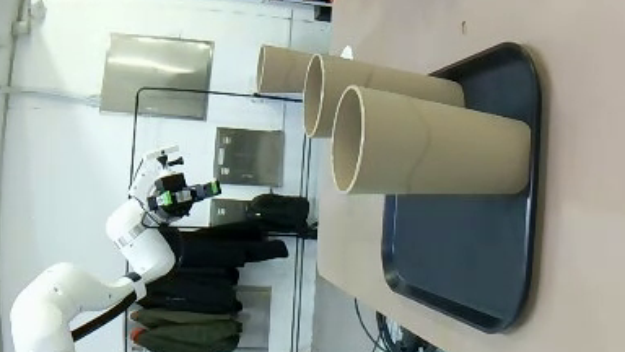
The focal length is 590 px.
A grasp on the cup located at (399, 144) requires a jaw opening of about 7.1 centimeters.
For the black tray located at (456, 250) versus the cup located at (399, 144), the deeper object is the black tray.
Measured in 3D, the distance from the black tray located at (456, 250) to the cup located at (399, 144) is 21.5 centimeters.
